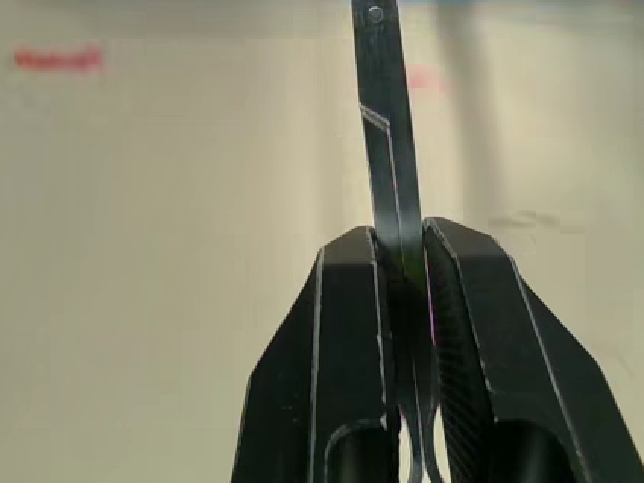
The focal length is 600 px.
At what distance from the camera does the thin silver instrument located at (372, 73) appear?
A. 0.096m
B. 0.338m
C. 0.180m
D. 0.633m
A. 0.096m

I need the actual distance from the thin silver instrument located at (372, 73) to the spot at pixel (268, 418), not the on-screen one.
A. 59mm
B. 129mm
A. 59mm

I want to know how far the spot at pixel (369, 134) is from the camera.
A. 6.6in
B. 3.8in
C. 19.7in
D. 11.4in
B. 3.8in

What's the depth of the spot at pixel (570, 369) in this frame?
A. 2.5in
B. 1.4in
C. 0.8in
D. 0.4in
A. 2.5in

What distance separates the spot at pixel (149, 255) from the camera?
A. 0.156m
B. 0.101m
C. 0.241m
A. 0.156m

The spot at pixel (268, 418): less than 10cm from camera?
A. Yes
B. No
A. Yes

